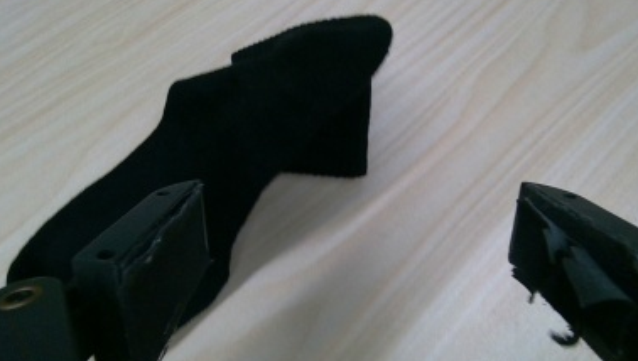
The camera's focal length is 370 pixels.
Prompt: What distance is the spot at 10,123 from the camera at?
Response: 0.19m.

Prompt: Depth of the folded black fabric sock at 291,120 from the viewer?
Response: 0.17m.

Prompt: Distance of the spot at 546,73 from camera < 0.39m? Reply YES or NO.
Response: YES.

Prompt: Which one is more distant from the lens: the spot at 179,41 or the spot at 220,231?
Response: The spot at 179,41.

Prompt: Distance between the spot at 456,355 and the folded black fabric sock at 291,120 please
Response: 0.12m.

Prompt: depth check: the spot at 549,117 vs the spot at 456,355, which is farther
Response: The spot at 549,117.

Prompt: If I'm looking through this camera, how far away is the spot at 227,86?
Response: 0.17m.

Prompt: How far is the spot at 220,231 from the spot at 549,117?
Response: 0.18m.

